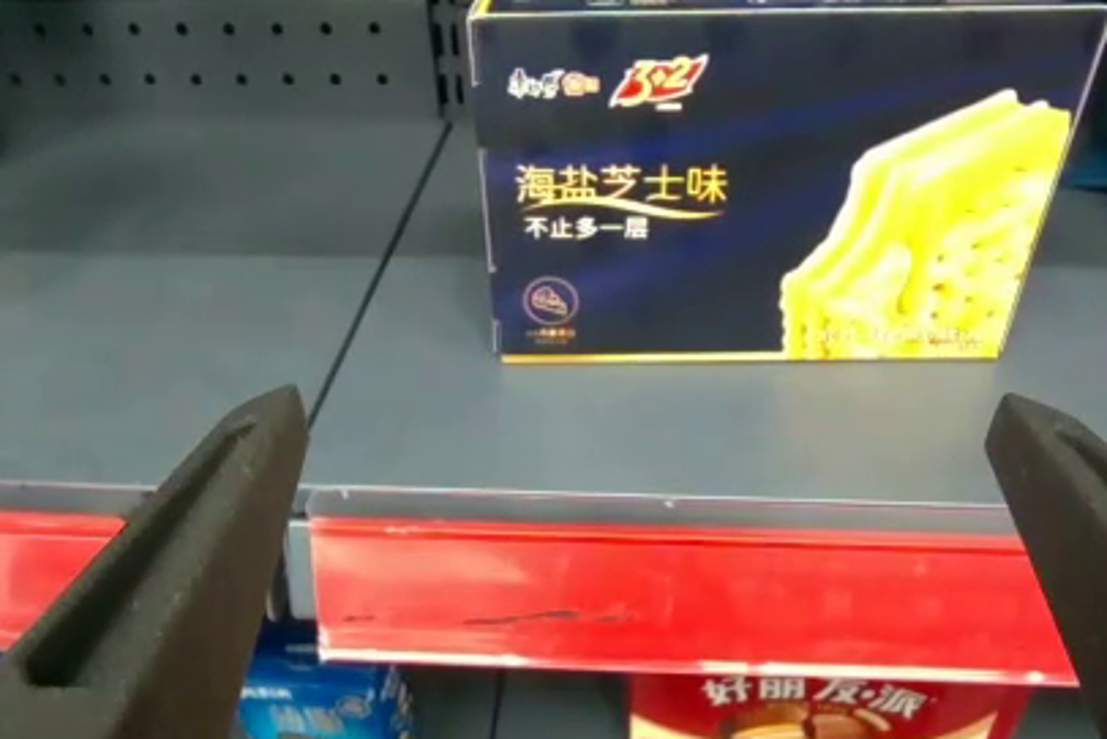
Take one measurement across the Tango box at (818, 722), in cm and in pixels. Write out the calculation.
Physical span: about 25.6 cm
Edges: (632, 712), (1013, 733)
Span in the image = sqrt((1013 - 632)^2 + (733 - 712)^2) = 382 px
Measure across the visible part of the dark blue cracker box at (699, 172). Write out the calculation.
Physical span: about 17.1 cm
Edges: (482, 174), (1060, 169)
Span in the image = sqrt((1060 - 482)^2 + (174 - 169)^2) = 578 px
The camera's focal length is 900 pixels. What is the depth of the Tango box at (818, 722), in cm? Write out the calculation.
Depth = focal length * physical span / span in the image = 900 * 25.6 / 382 = 60.3 cm
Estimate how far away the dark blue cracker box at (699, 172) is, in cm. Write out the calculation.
Depth = focal length * physical span / span in the image = 900 * 17.1 / 578 = 26.6 cm
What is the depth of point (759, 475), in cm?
25.1
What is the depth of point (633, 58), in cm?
24.8
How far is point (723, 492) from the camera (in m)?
0.245
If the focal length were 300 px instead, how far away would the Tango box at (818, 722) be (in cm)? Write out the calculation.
Depth = focal length * physical span / span in the image = 300 * 25.6 / 382 = 20.1 cm
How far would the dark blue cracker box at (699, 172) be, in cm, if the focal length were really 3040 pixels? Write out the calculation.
Depth = focal length * physical span / span in the image = 3040 * 17.1 / 578 = 89.9 cm
